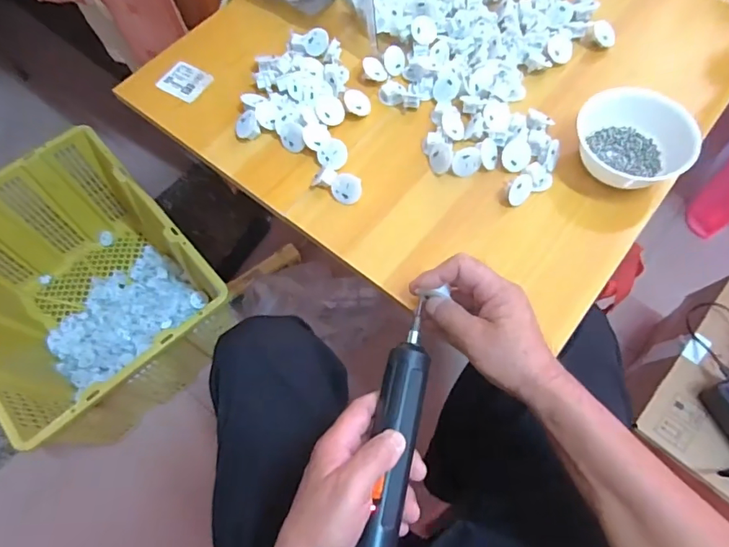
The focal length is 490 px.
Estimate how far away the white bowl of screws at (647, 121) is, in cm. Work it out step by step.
Endpoints: (577, 138), (702, 138)
Physical size ≈ 13.1 cm
Size in pixels = 702 − 577 = 125 px
Depth = focal length × physical size / size in pixels = 490 × 13.1 / 125 = 51.4 cm
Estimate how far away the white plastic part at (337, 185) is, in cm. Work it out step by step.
Endpoints: (316, 173), (361, 196)
Physical size ≈ 5.3 cm
Size in pixels = √((361 − 316)² + (196 − 173)²) = 51 px
Depth = focal length × physical size / size in pixels = 490 × 5.3 / 51 = 50.9 cm
